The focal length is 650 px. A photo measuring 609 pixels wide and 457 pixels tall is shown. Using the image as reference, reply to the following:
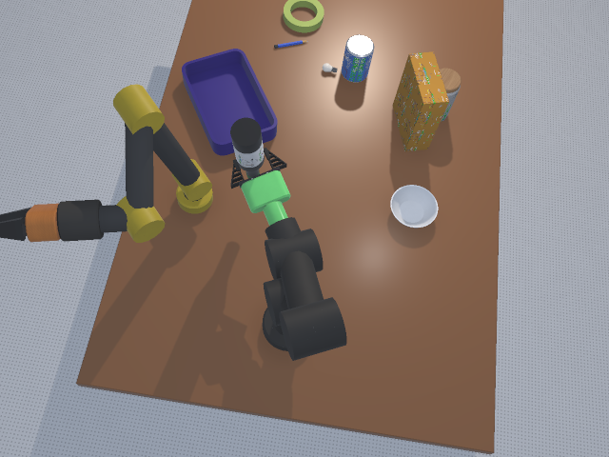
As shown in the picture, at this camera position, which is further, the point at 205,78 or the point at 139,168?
the point at 205,78

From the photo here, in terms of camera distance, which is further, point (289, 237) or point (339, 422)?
point (339, 422)

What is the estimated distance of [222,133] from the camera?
165.3cm

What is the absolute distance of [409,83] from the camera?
1568mm

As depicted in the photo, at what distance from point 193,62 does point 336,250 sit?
2.045 ft

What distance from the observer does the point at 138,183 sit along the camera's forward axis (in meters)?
1.17

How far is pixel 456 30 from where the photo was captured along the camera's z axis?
6.102 feet

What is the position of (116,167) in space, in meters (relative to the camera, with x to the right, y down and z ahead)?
(-0.753, -0.246, 2.595)

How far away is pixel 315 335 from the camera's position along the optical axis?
110.1cm

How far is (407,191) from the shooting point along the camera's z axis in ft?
5.25

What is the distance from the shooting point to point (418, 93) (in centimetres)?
151.4

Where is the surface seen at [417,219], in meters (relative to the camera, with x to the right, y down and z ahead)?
(0.276, -0.022, 1.586)

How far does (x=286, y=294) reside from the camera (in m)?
1.20

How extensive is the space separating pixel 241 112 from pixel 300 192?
276 millimetres

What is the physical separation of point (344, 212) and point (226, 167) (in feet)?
1.04

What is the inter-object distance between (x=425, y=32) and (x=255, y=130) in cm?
82.3
